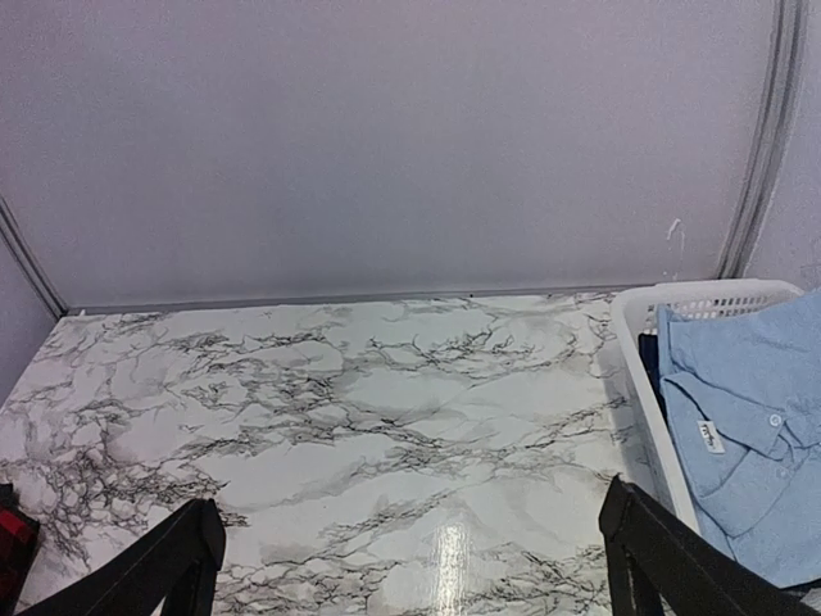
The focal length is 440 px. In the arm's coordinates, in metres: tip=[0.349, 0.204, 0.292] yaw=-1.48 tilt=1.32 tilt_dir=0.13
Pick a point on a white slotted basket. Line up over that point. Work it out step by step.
White slotted basket: pixel (638, 386)
Spot straight below the gripper: below the picture
Error right in the picture ~ 0.168 m
Error up in the picture ~ 0.159 m
Picture right, in the arm's axes = (cos(yaw), sin(yaw)) = (cos(-1.48), sin(-1.48)) = (0.091, -0.996)
Picture up, in the arm's axes = (-sin(yaw), cos(yaw)) = (0.996, 0.091)
Move = error right * picture right + error up * picture up = 0.168 * (0.091, -0.996) + 0.159 * (0.996, 0.091) = (0.174, -0.153) m
Goal = tip + move = (0.349, 0.204) + (0.174, -0.153) = (0.523, 0.051) m
Length of the move = sqrt(0.174**2 + (-0.153)**2) = 0.232 m
Already lined up (within 0.02 m)? 0.232 >= 0.02, so no
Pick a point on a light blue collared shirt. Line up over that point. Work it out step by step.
Light blue collared shirt: pixel (744, 425)
Spot straight below the gripper: below the picture
Error right in the picture ~ 0.277 m
Error up in the picture ~ 0.118 m
Picture right, in the arm's axes = (cos(yaw), sin(yaw)) = (cos(-1.48), sin(-1.48)) = (0.091, -0.996)
Picture up, in the arm's axes = (-sin(yaw), cos(yaw)) = (0.996, 0.091)
Move = error right * picture right + error up * picture up = 0.277 * (0.091, -0.996) + 0.118 * (0.996, 0.091) = (0.143, -0.265) m
Goal = tip + move = (0.349, 0.204) + (0.143, -0.265) = (0.492, -0.061) m
Length of the move = sqrt(0.143**2 + (-0.265)**2) = 0.301 m
Already lined up (within 0.02 m)? 0.301 >= 0.02, so no
